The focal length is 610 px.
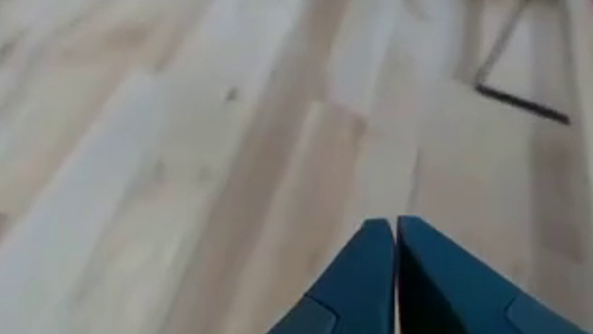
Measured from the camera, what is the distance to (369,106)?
1.578 ft

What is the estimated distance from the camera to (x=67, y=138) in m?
0.40

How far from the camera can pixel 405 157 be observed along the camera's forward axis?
454mm

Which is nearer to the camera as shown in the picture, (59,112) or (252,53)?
(59,112)

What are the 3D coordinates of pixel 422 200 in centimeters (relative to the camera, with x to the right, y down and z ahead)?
(8.9, 2.4, 43.0)

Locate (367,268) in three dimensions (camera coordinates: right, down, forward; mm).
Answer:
(10, 14, 83)

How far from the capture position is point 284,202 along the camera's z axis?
0.40 metres

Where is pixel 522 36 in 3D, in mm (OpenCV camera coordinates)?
(228, -131, 598)

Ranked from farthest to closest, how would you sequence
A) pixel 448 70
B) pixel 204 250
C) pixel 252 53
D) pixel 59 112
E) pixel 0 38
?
pixel 448 70, pixel 252 53, pixel 0 38, pixel 59 112, pixel 204 250

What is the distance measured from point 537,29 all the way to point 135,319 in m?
0.49

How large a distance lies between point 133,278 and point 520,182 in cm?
29.2

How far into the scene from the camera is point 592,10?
0.36m

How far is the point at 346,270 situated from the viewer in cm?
8.3

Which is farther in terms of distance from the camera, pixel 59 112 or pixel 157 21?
pixel 157 21

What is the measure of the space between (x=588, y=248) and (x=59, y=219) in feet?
0.92

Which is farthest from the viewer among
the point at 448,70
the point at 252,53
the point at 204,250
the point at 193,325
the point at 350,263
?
the point at 448,70

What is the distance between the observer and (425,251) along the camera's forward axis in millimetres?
89

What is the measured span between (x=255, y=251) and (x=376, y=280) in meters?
0.30

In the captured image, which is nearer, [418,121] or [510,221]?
[510,221]

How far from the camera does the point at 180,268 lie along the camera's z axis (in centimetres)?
35.8

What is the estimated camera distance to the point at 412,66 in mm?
526

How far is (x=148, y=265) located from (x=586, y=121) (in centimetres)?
24.7

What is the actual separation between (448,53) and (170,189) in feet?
0.97
